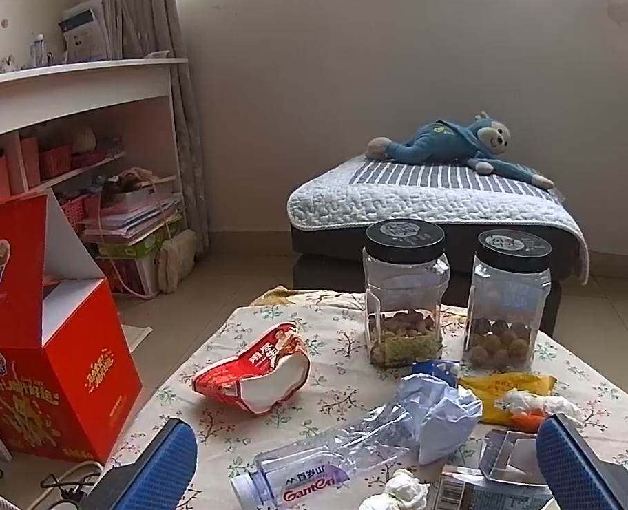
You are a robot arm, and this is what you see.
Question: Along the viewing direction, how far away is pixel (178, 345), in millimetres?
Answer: Somewhere near 1055 mm.

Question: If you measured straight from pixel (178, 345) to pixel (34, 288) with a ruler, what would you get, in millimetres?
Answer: That's roughly 520 mm.

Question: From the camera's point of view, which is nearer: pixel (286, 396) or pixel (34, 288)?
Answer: Pixel (286, 396), it seems.

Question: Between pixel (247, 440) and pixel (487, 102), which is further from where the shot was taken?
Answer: Pixel (487, 102) is further.

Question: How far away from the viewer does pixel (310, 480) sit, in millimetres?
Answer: Approximately 314 mm.

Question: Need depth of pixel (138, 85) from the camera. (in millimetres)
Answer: Estimated at 1111 mm.

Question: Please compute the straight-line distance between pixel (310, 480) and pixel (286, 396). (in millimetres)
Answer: Just about 155 mm.

